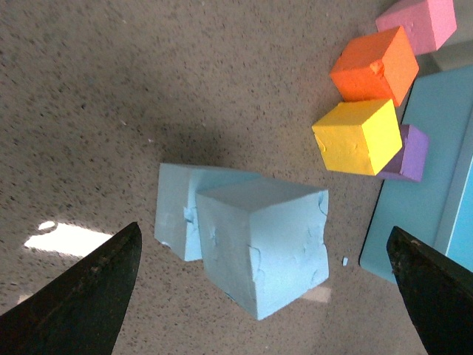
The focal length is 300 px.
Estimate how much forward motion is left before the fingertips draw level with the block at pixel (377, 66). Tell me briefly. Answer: 23.7 centimeters ahead.
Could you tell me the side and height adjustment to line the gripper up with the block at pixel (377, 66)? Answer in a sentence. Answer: Move 13.3 centimeters right and 1.9 centimeters up.
